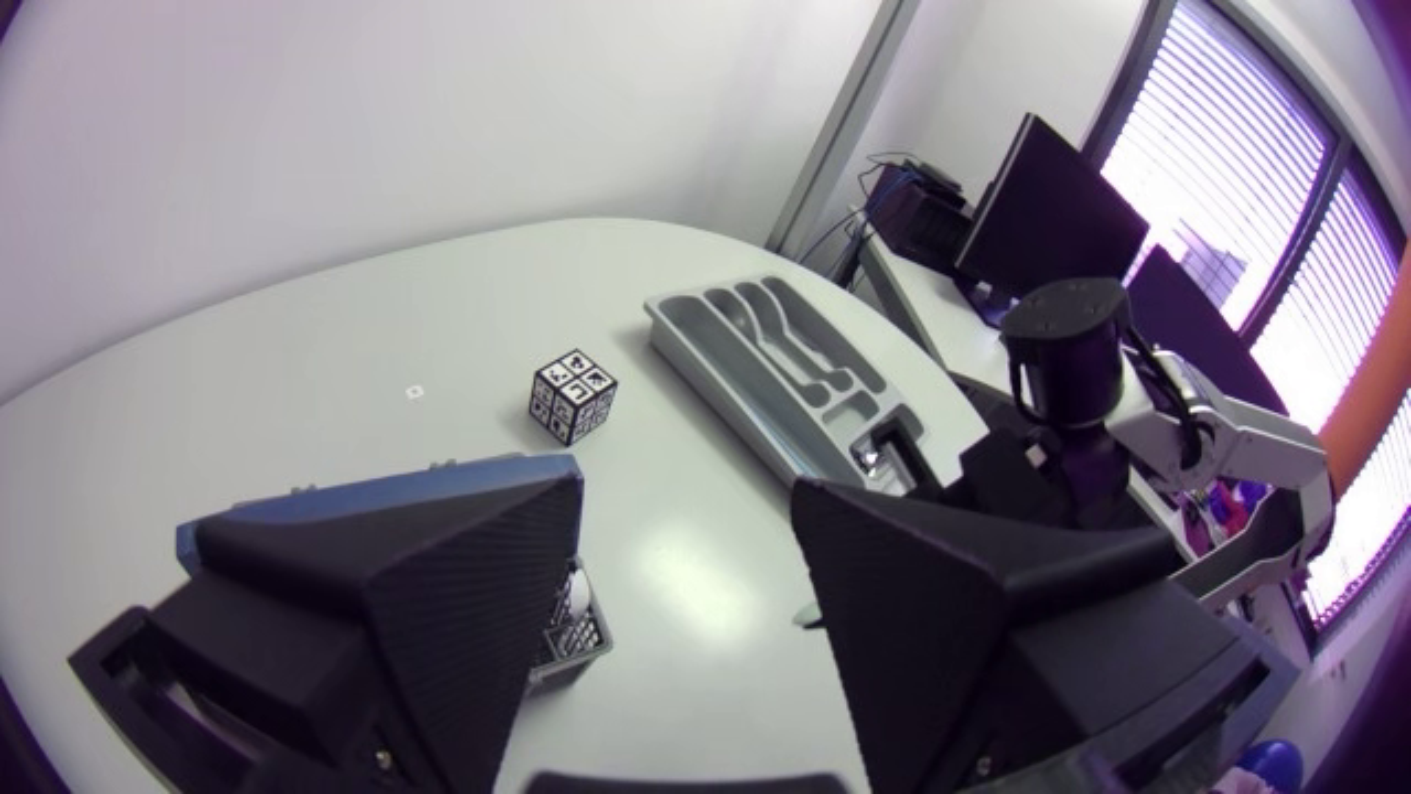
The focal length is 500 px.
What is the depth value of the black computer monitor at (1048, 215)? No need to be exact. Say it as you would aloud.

ninety-nine centimetres

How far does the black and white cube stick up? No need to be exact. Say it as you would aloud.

six centimetres

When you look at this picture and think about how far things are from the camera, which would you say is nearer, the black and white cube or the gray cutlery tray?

the black and white cube

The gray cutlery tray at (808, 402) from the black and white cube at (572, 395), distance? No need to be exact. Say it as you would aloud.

thirty-three centimetres

